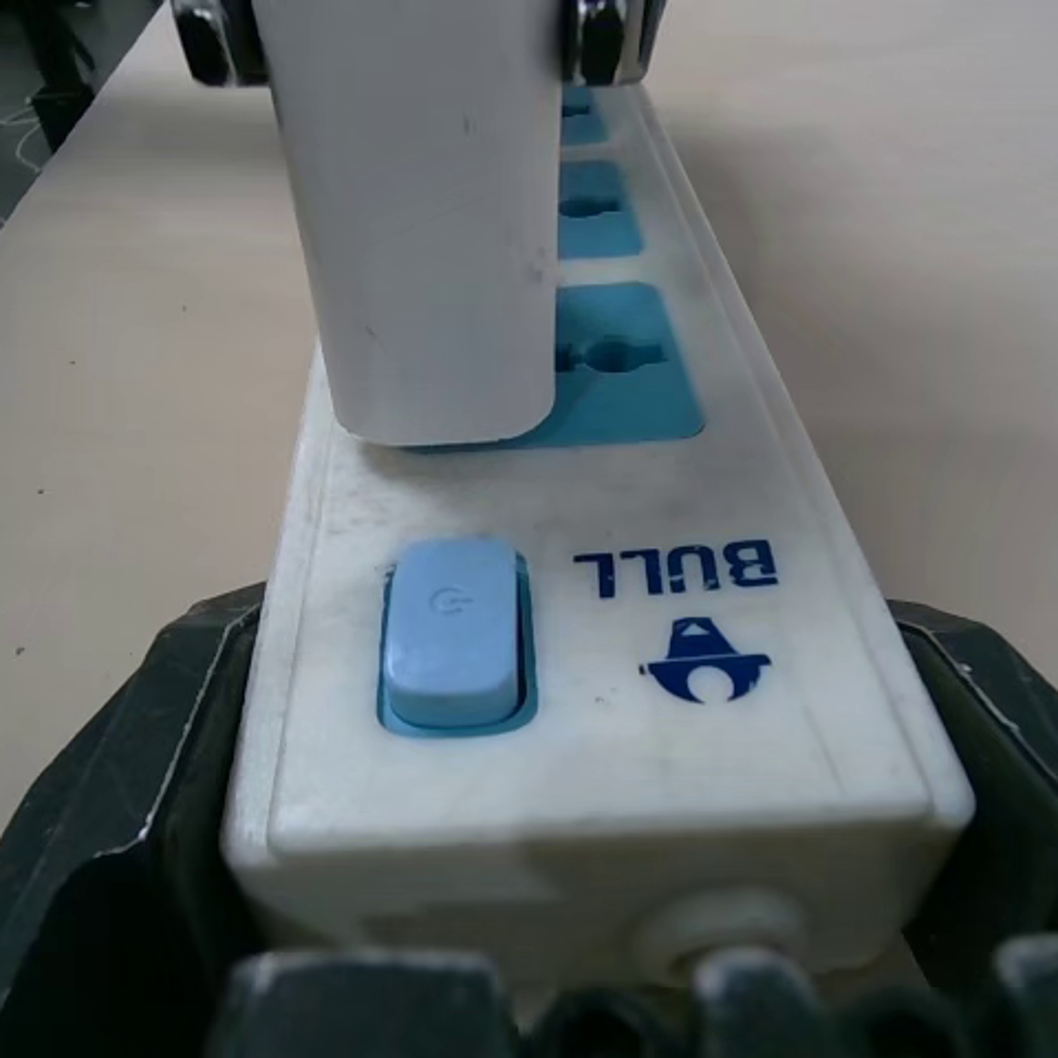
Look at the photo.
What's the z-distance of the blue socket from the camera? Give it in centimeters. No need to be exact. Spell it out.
Ten centimetres
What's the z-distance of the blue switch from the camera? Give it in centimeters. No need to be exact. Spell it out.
Seven centimetres
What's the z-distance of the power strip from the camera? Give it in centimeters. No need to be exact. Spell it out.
Eight centimetres
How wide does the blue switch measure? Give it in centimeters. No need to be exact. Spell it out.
One centimetre
